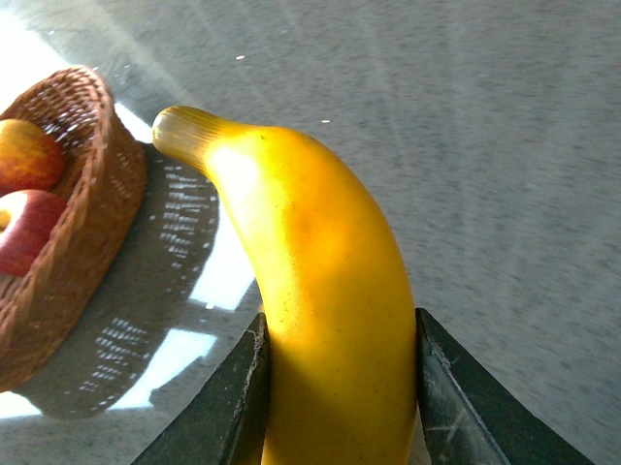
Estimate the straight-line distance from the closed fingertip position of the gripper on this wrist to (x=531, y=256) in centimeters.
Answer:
17.0

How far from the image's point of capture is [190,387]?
0.878 ft

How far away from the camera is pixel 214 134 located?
110 millimetres

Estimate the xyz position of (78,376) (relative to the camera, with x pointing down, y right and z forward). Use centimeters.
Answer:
(11.4, -19.0, 31.2)

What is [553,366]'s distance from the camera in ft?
0.650

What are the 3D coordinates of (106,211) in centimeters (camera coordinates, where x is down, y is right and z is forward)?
(-2.0, -16.0, 30.1)

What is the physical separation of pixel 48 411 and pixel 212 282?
0.582ft

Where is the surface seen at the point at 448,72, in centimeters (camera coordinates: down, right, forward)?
(-12.4, 10.4, 28.8)

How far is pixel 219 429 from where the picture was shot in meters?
0.063

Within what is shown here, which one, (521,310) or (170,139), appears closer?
(170,139)

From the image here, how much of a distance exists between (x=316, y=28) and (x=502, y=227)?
9.99 inches

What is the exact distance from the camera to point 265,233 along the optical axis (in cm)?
9.1

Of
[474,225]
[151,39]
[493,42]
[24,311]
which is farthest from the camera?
[151,39]

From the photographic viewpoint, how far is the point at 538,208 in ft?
0.753

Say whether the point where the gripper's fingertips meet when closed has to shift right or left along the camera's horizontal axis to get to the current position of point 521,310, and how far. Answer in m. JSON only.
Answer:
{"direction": "right", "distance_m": 0.109}

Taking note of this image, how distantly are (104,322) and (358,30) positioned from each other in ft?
1.092

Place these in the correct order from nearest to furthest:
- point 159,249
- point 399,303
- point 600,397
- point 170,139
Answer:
1. point 399,303
2. point 170,139
3. point 600,397
4. point 159,249

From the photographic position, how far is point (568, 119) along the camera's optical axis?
0.242m

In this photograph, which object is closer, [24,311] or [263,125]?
[24,311]

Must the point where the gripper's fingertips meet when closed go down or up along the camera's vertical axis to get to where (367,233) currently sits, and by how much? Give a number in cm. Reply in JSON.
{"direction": "up", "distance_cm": 2.3}

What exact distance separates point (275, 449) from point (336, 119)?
0.885ft

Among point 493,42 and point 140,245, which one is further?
point 140,245

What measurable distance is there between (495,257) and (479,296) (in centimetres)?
2.6

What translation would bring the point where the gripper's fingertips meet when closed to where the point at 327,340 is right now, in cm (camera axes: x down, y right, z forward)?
(-0.1, -0.4, -1.9)

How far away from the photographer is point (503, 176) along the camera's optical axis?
24.4 cm

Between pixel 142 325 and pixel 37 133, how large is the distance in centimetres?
23.4

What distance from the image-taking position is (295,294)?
85mm
